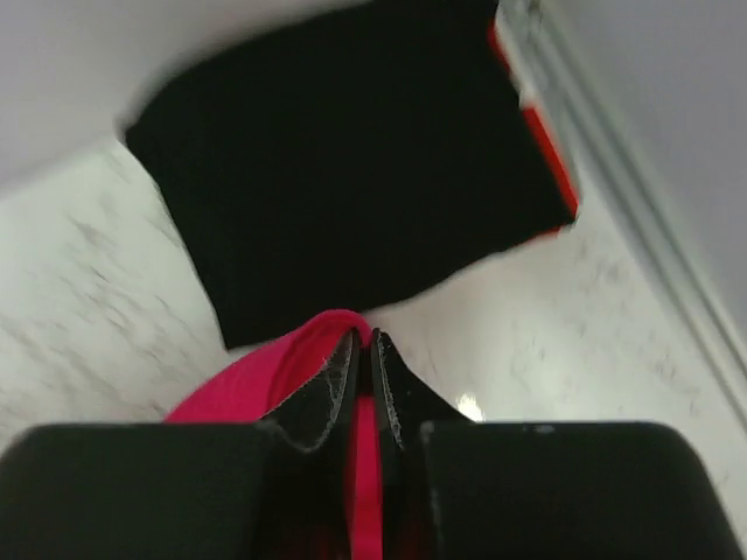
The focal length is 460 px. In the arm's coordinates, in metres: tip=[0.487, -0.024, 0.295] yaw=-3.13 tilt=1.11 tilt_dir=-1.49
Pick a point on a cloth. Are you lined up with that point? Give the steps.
Cloth: pixel (348, 156)
Where the gripper would land if it went straight down: (409, 373)
Error right in the picture ≈ -0.039 m
Error up in the picture ≈ 0.165 m
Picture right, in the arm's axes = (cos(yaw), sin(yaw)) = (cos(-3.13), sin(-3.13)) = (-1.000, -0.012)
Picture up, in the arm's axes = (-sin(yaw), cos(yaw)) = (0.012, -1.000)
Move = error right · picture right + error up · picture up = -0.039 · (-1.000, -0.012) + 0.165 · (0.012, -1.000) = (0.041, -0.165) m
New position = tip + move = (0.487, -0.024) + (0.041, -0.165) = (0.528, -0.189) m
Distance to move = √(0.041² + (-0.165)²) = 0.170 m
Lined up (within 0.02 m)? 0.170 ≥ 0.02, so no
